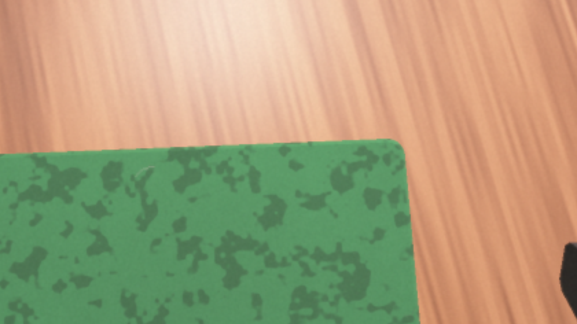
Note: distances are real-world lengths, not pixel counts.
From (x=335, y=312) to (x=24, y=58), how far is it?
0.333 ft

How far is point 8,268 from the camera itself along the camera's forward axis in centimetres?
14.0

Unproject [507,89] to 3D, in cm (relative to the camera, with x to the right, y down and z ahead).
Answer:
(5.6, -1.8, 18.7)

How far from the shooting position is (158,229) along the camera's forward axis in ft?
0.471

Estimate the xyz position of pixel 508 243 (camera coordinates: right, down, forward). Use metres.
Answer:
(0.054, 0.020, 0.180)

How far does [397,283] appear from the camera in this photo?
145 mm

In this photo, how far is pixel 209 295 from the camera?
5.59 inches

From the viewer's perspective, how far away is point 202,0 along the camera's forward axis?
0.186 metres

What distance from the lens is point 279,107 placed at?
7.18 inches

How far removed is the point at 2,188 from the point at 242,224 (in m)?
0.049

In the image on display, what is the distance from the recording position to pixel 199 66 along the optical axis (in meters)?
0.183

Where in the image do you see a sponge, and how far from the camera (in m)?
(166, 264), 0.143 m

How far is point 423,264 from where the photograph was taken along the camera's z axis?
7.01 inches
